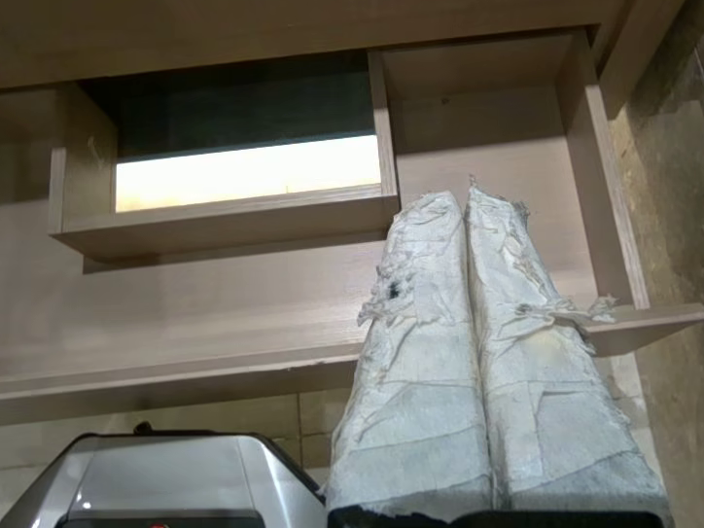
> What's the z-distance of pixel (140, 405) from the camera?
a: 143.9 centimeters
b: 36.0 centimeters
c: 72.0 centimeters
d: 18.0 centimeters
c
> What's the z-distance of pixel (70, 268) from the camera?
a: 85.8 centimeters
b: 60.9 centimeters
a
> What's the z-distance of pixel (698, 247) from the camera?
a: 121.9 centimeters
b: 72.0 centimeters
b
